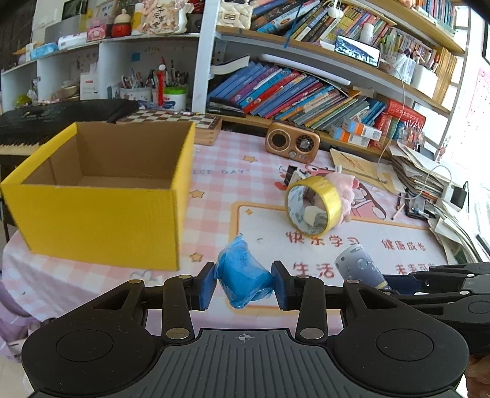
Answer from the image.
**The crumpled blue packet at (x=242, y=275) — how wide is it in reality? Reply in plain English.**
About 1.1 in.

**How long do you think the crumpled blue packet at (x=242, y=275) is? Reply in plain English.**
It comes to about 1.5 in.

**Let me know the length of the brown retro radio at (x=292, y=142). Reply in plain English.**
5.3 in end to end.

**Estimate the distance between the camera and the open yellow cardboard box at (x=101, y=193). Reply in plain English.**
Roughly 7.0 in.

